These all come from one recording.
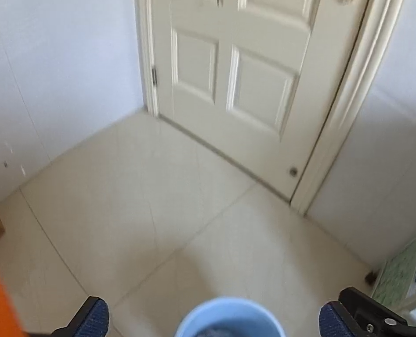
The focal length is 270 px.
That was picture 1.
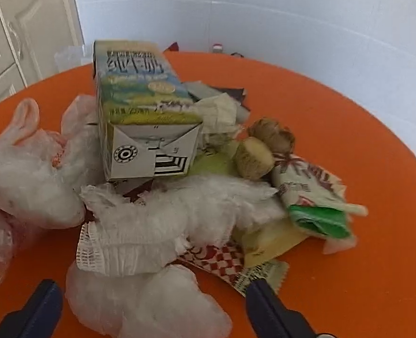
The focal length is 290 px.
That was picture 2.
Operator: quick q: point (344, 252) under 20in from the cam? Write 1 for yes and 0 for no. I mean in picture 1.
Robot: 0
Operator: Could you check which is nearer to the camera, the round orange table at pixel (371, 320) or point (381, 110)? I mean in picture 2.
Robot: the round orange table at pixel (371, 320)
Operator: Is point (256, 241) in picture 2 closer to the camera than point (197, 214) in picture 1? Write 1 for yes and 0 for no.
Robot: 1
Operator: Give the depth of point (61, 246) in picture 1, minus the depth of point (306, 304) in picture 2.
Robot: 30.4in
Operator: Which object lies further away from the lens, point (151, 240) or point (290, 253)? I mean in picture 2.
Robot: point (290, 253)
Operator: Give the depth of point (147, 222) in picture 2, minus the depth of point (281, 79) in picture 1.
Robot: -29.4in
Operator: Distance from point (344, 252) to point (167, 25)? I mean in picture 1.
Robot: about 48.2in
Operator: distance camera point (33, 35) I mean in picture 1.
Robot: about 31.5in
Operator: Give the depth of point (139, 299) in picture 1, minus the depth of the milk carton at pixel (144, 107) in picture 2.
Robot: 26.9in
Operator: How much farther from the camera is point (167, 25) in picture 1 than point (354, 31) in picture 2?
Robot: 8.2in
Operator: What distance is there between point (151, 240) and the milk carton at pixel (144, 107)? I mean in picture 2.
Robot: about 2.6in
